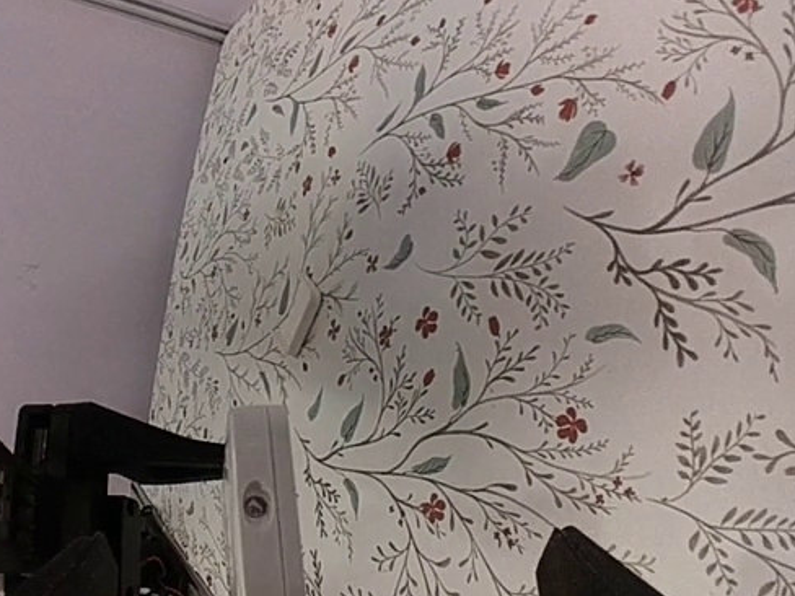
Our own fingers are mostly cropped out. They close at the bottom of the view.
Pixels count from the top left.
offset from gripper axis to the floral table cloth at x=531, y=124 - right: 10.1 cm, then up: 5.4 cm
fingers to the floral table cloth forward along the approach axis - 19.1 cm
